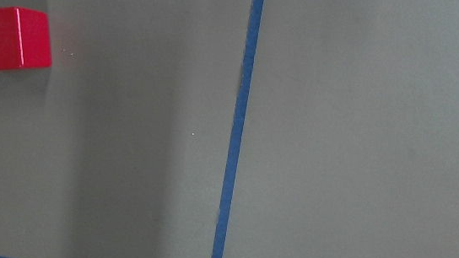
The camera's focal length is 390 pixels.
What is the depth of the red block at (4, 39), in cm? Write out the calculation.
Actual size ≈ 4.8 cm
Opposite edges: (3, 8), (6, 68)
Size in the image = √((6 − 3)² + (68 − 8)²) = 60 px
Depth = focal length × actual size ÷ size in the image = 390 × 4.8 ÷ 60 = 31.2 cm
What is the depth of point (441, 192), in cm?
36.0
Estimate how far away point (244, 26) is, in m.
0.353
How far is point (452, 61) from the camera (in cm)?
35.1
